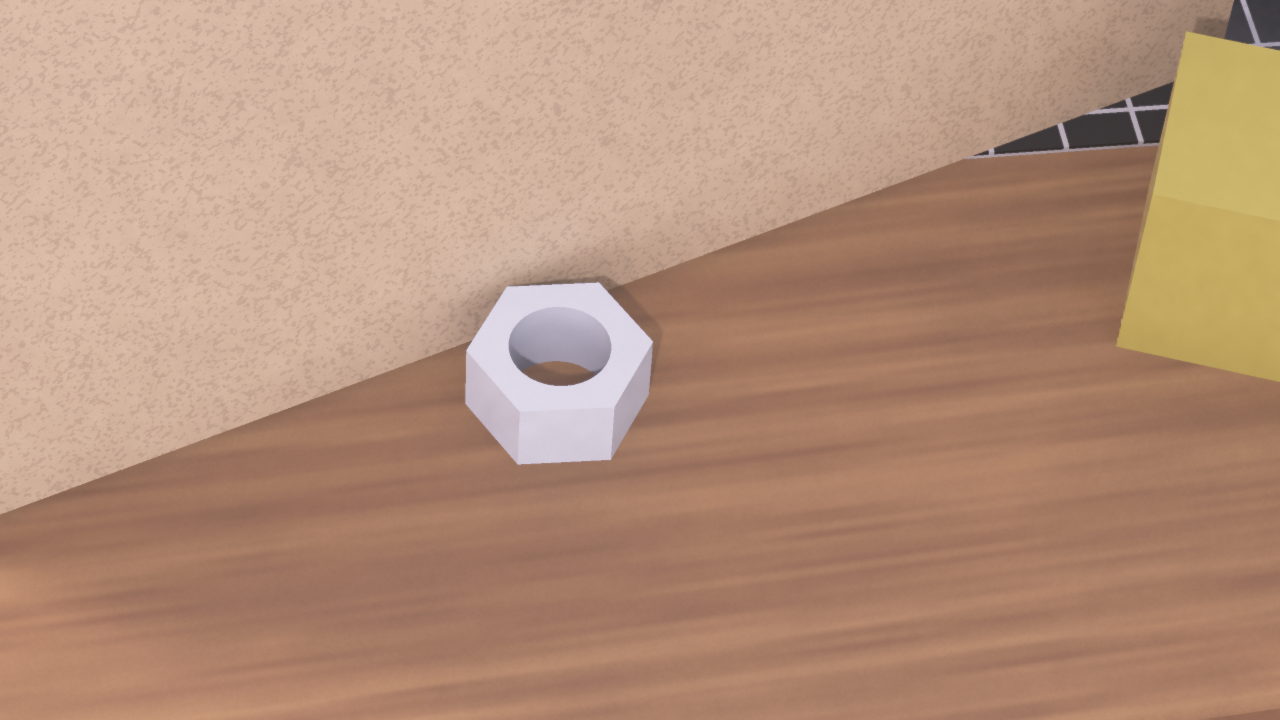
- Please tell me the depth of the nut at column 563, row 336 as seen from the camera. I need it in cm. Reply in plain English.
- Roughly 70.4 cm.
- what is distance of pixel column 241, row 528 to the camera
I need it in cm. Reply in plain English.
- Around 67.9 cm.
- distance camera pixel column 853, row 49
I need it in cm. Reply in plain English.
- Somewhere near 70.2 cm.
